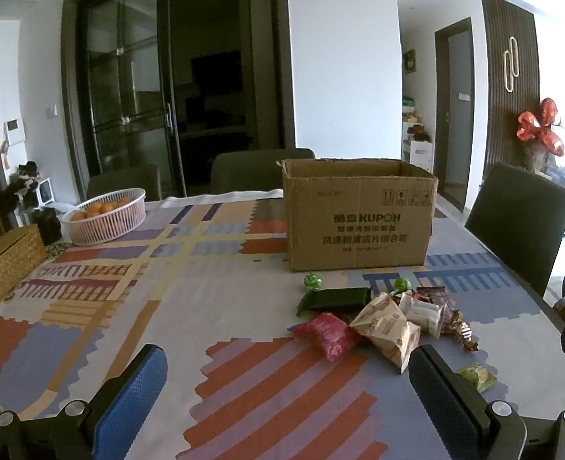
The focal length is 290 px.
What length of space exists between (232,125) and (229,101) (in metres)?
0.159

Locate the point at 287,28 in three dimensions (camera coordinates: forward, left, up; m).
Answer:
(1.311, -0.021, 1.091)

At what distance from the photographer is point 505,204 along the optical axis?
0.745 meters

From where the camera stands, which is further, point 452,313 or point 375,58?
point 375,58

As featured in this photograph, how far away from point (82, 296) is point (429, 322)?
1.791ft

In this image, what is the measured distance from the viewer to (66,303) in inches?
15.90

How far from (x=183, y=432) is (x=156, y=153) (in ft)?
6.105

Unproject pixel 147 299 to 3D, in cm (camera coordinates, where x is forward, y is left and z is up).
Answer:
(41.3, 21.1, -10.3)

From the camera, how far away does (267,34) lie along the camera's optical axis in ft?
4.717

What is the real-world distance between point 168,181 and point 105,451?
1969mm

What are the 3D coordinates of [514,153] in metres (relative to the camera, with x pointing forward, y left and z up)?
(2.079, -2.190, 0.804)

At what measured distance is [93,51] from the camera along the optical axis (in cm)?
145.6

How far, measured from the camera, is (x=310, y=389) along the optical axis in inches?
10.12

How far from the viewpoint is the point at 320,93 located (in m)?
1.458

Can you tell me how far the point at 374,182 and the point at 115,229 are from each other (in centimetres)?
60.0

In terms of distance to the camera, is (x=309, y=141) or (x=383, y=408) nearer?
(x=383, y=408)

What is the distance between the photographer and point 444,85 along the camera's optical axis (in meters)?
2.945

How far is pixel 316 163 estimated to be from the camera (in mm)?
529

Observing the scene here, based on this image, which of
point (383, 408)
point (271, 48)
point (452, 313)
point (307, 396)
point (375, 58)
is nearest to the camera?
point (383, 408)

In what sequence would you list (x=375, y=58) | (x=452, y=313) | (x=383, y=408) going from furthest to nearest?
1. (x=375, y=58)
2. (x=452, y=313)
3. (x=383, y=408)

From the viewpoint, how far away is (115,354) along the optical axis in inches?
11.95

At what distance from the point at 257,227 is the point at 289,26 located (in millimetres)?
1289
